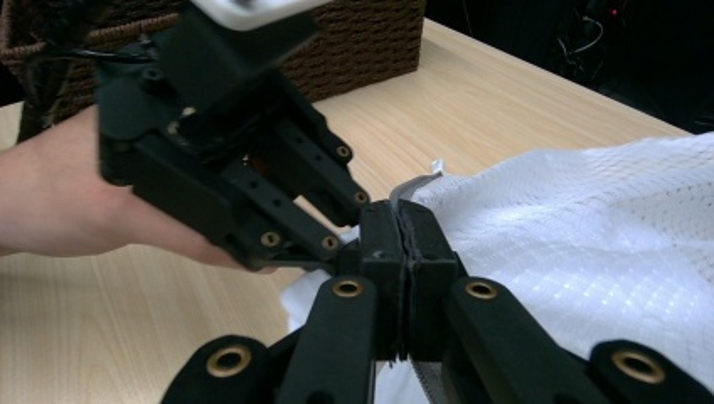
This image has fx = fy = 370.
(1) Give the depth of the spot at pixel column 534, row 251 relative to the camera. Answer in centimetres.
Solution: I'd say 22.6 cm.
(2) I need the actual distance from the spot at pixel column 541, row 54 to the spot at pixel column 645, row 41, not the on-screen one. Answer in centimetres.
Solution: Around 32.9 cm.
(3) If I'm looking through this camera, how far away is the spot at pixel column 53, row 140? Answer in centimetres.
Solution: I'd estimate 14.5 cm.
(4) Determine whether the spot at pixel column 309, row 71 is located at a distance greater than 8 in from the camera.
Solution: yes
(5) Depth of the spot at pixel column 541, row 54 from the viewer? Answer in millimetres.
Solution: Looks like 1300 mm.
